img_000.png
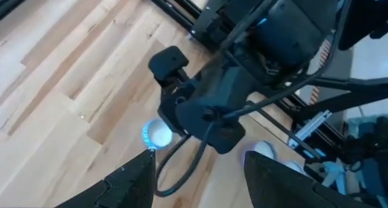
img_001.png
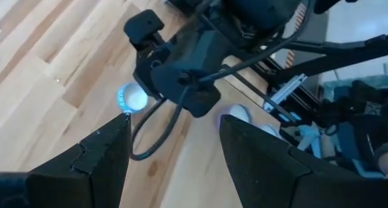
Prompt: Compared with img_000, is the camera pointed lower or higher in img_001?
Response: Lower

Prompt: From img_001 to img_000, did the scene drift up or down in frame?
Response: Down

